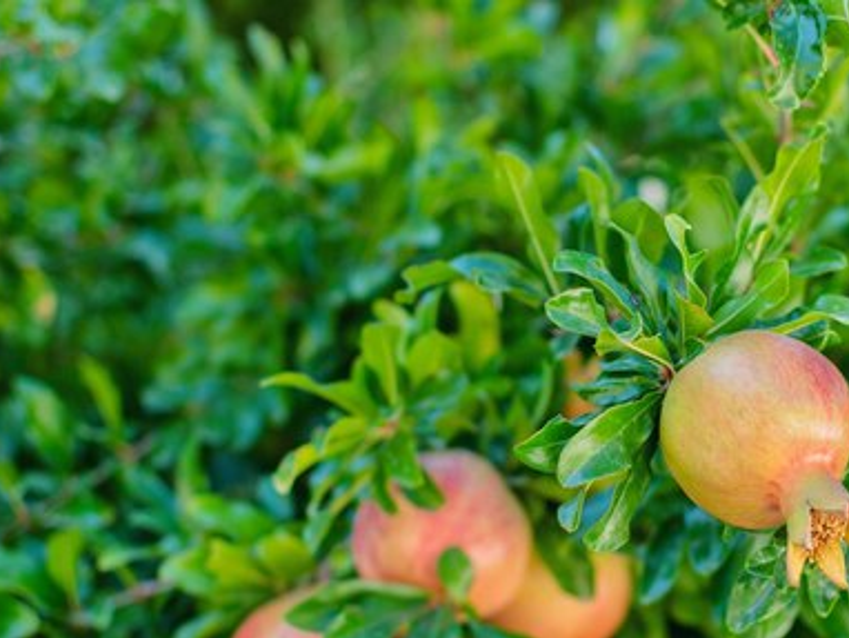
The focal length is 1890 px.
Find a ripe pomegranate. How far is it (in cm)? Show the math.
Location: (770, 447)
Edges: (705, 350), (847, 583)
Apparent span = √((847 - 705)² + (583 - 350)²) = 273 px
True span ≈ 8.8 cm
Distance = focal length · true span / apparent span = 1890 · 8.8 / 273 = 60.9 cm
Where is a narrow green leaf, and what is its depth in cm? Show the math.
Location: (530, 212)
Edges: (505, 152), (558, 287)
Apparent span = √((558 - 505)² + (287 - 152)²) = 145 px
True span ≈ 5.6 cm
Distance = focal length · true span / apparent span = 1890 · 5.6 / 145 = 73.0 cm
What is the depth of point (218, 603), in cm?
81.8
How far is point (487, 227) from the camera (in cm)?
90.8
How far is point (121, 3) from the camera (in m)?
1.078
